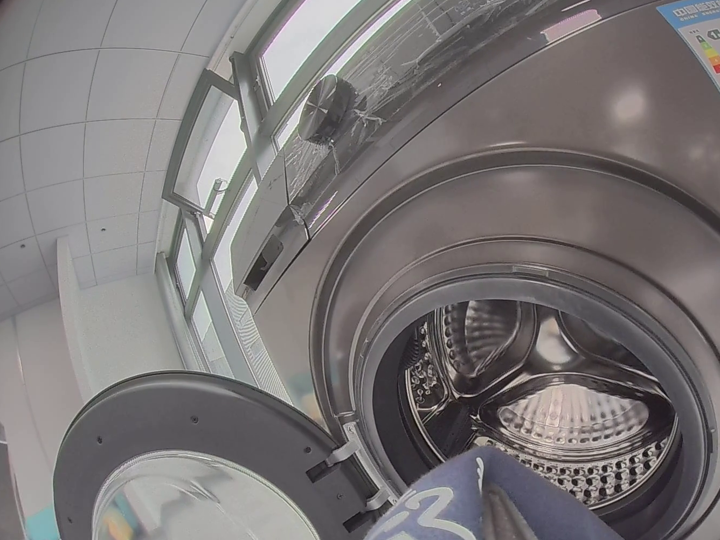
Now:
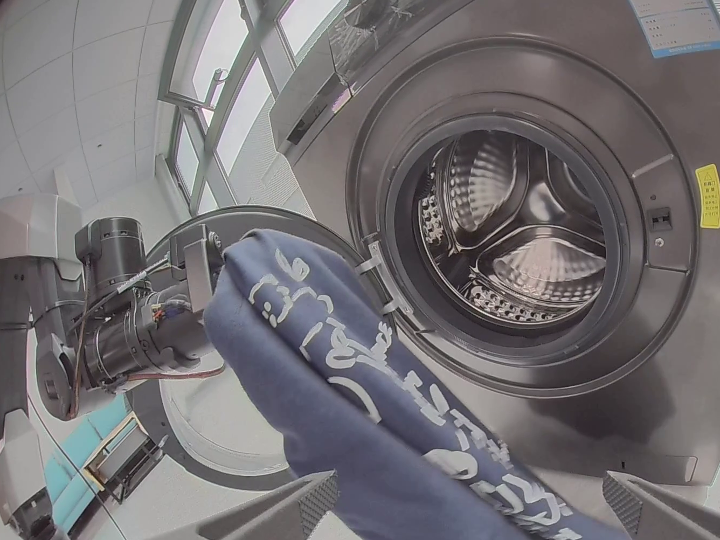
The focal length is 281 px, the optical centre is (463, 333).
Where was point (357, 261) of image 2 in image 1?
[327, 448]
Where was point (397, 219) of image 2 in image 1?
[377, 394]
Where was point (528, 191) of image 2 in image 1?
[536, 334]
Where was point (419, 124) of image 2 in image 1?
[399, 284]
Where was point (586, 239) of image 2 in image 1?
[611, 383]
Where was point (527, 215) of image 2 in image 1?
[535, 358]
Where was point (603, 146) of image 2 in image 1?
[686, 319]
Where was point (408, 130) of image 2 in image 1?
[384, 290]
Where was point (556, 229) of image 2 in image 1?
[573, 376]
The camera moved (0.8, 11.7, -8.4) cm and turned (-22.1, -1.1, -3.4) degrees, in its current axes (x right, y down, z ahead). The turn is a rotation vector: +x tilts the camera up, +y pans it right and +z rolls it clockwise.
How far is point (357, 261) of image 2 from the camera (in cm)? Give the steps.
In image 1: (327, 448)
Lens distortion: too large to triangulate
Depth ≈ 41.0 cm
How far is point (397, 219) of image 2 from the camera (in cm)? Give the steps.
In image 1: (377, 394)
Lens distortion: too large to triangulate
Depth ≈ 37.8 cm
